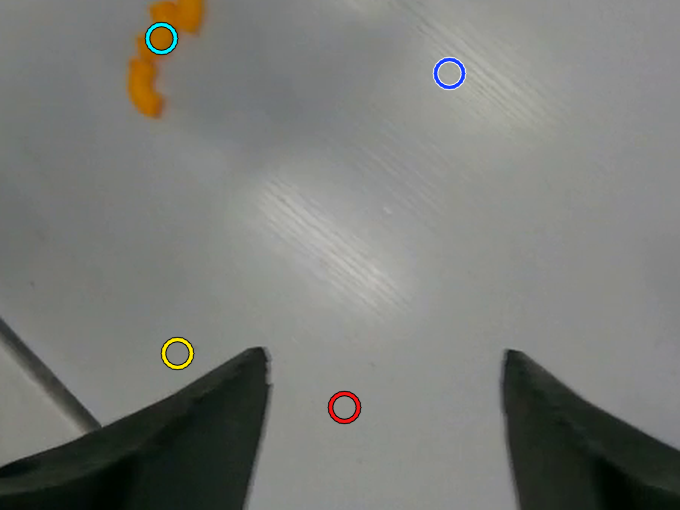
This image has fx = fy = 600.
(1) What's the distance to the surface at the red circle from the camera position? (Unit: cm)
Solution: 39.9 cm
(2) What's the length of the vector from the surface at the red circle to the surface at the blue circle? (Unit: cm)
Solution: 22.5 cm
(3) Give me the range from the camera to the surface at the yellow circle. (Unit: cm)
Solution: 45.0 cm
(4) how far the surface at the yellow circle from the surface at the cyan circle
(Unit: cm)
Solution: 22.4 cm
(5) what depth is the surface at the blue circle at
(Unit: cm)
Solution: 36.1 cm
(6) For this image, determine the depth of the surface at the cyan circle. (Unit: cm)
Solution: 43.7 cm
